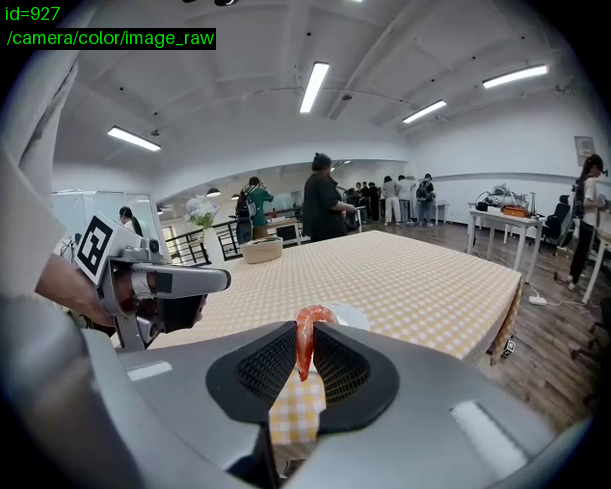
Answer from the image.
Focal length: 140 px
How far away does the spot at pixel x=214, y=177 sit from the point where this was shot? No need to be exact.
Approximately 303 centimeters.
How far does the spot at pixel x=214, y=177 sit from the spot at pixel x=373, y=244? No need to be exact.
Approximately 383 centimeters.
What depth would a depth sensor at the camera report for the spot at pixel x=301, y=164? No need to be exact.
Approximately 347 centimeters.
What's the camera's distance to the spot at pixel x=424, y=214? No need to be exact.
Approximately 359 centimeters.
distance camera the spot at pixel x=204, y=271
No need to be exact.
Approximately 13 centimeters.
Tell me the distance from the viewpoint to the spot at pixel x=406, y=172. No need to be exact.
Approximately 427 centimeters.
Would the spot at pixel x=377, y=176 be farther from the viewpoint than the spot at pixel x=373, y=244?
Yes.
